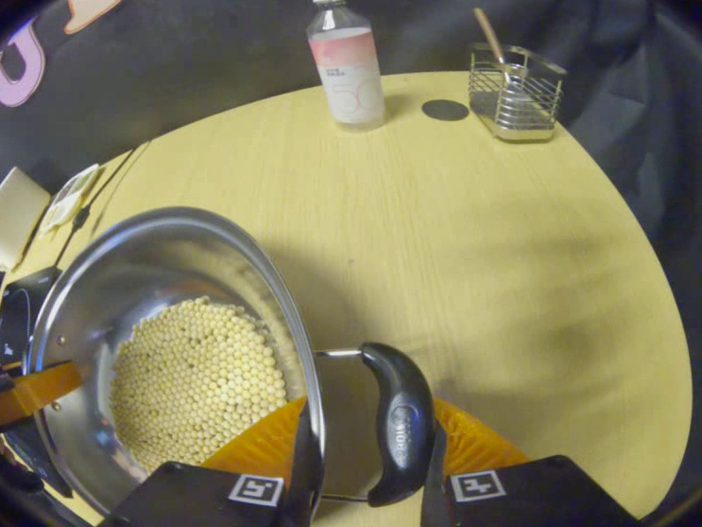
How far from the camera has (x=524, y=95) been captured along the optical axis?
0.744 feet

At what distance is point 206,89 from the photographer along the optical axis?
0.367 meters

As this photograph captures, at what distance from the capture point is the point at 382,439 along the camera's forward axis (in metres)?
0.096

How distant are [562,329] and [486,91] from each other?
1.010 ft

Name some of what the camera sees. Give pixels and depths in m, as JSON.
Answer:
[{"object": "bottle", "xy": [347, 58], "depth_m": 0.228}]

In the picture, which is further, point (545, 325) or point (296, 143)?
point (296, 143)

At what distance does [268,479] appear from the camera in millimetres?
63

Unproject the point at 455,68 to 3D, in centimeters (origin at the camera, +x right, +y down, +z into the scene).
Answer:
(16.7, -36.4, 37.7)

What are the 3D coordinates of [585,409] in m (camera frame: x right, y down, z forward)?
(0.163, 0.114, 0.140)

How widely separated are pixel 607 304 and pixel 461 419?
17.6 centimetres

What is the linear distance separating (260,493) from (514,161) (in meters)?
0.336

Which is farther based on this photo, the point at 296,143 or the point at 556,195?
the point at 296,143

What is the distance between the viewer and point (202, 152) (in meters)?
0.356

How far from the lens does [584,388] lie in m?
0.148

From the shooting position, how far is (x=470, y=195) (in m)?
0.245

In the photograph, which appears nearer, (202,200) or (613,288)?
(613,288)

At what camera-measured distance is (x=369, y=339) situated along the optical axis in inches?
7.69

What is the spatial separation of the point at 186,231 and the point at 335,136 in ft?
0.710
